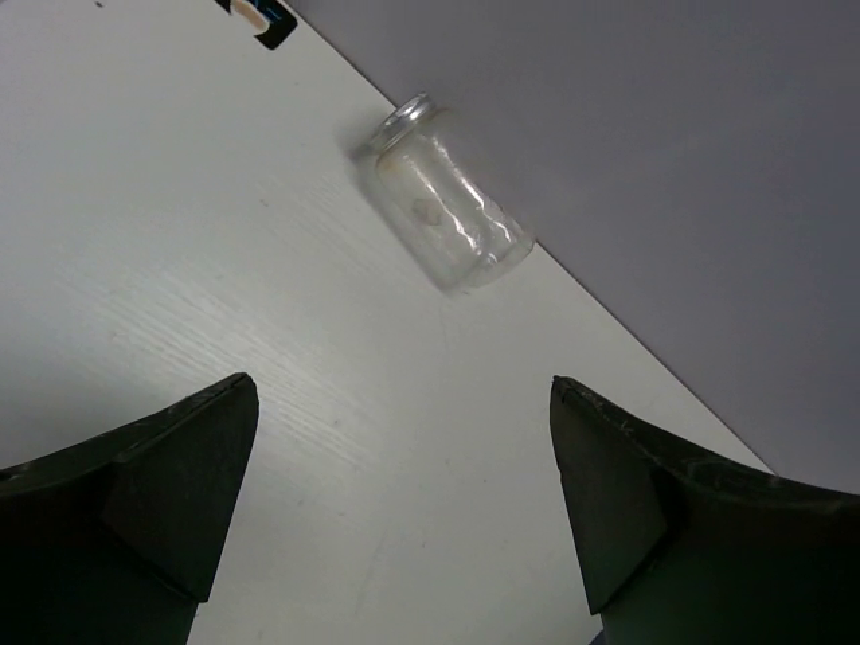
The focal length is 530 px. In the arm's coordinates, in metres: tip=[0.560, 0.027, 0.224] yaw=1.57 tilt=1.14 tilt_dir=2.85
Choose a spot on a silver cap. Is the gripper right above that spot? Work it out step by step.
Silver cap: pixel (417, 108)
Going straight down, the gripper lands at: (237, 402)
Offset right in the picture ≈ 0.084 m
Offset up in the picture ≈ 0.185 m
Picture right, in the arm's axes = (cos(yaw), sin(yaw)) = (cos(1.57), sin(1.57)) = (0.001, 1.000)
Picture up, in the arm's axes = (-sin(yaw), cos(yaw)) = (-1.000, 0.001)
Move = offset right · picture right + offset up · picture up = 0.084 · (0.001, 1.000) + 0.185 · (-1.000, 0.001) = (-0.185, 0.084) m
New position = tip + move = (0.560, 0.027) + (-0.185, 0.084) = (0.375, 0.111) m
Length of the move = √((-0.185)² + 0.084²) = 0.203 m
Lined up (within 0.02 m)? 0.203 ≥ 0.02, so no
